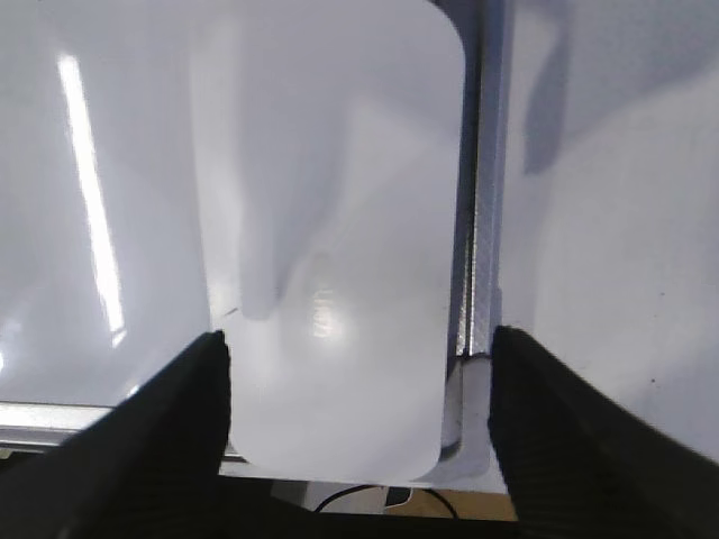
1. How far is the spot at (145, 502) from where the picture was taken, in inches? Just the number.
3.0
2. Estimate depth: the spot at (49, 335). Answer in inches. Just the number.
7.7
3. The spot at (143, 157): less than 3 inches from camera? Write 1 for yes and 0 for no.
0
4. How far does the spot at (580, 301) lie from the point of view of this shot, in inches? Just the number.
6.9
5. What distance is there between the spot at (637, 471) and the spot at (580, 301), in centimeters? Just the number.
11.1
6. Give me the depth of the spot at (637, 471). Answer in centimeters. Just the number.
7.0
